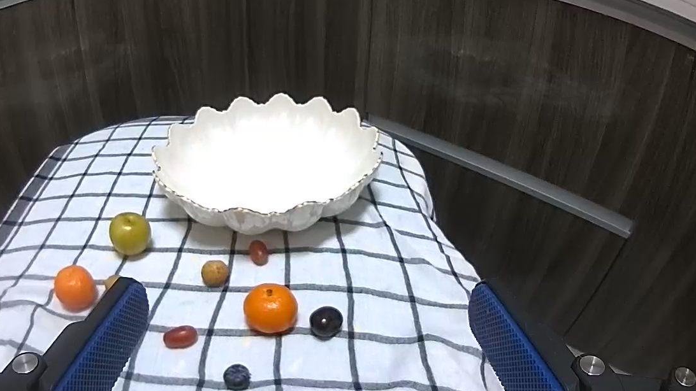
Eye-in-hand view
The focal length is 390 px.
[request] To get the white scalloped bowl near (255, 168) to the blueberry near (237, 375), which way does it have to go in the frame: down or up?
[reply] down
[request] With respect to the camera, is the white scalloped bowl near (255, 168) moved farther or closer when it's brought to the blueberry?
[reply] closer
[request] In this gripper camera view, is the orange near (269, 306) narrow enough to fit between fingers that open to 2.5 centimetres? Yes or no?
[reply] no
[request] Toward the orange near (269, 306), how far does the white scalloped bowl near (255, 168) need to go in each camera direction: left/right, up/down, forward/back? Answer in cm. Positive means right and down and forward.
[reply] 4.1, 11.2, -23.4
